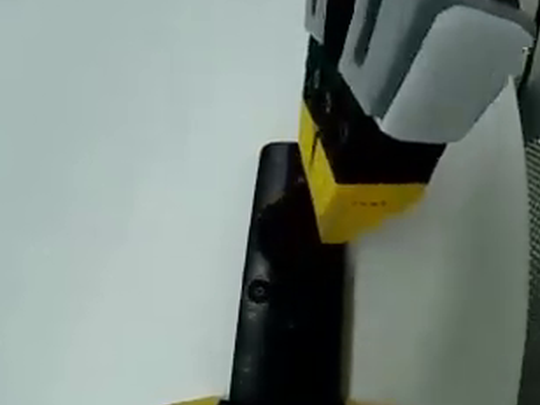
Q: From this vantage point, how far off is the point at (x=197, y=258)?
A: 15.2 centimeters
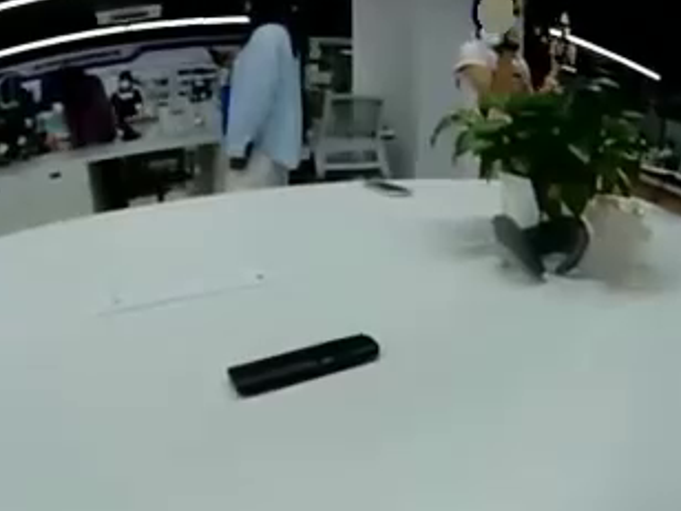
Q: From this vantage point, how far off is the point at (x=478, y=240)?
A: 82.9 centimeters
